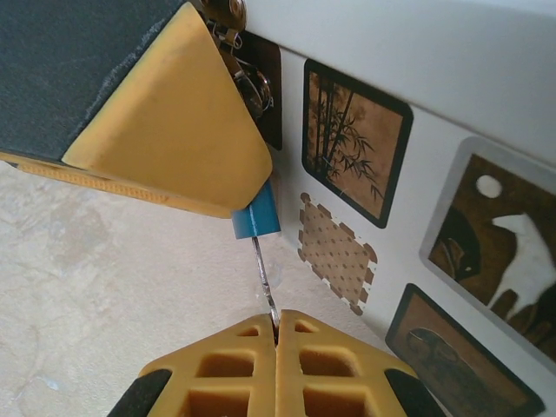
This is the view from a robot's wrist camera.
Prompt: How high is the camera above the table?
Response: 0.161 m

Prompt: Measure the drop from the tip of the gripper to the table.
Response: 0.068 m

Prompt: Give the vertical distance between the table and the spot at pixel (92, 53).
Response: 0.139 m

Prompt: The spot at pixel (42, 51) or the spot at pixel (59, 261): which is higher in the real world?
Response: the spot at pixel (42, 51)

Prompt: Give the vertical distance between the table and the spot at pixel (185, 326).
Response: 0.000 m

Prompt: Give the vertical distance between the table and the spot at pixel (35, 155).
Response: 0.133 m

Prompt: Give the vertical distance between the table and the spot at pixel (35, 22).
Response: 0.144 m

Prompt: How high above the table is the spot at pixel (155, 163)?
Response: 0.122 m

